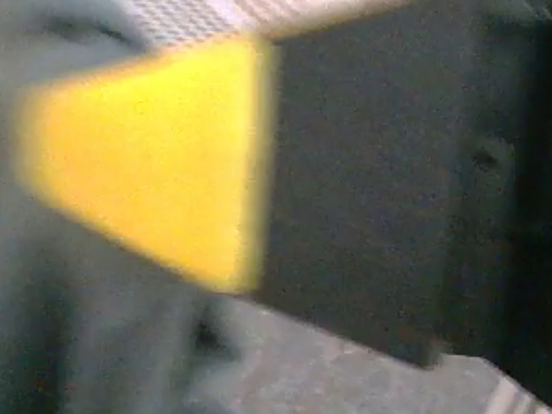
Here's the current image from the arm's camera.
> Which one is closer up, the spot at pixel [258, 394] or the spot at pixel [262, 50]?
The spot at pixel [262, 50]
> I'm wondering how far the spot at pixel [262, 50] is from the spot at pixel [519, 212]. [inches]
1.8 inches
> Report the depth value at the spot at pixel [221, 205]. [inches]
3.8 inches
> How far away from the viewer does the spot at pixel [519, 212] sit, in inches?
4.2 inches
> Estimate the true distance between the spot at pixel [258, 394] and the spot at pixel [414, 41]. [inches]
17.6 inches
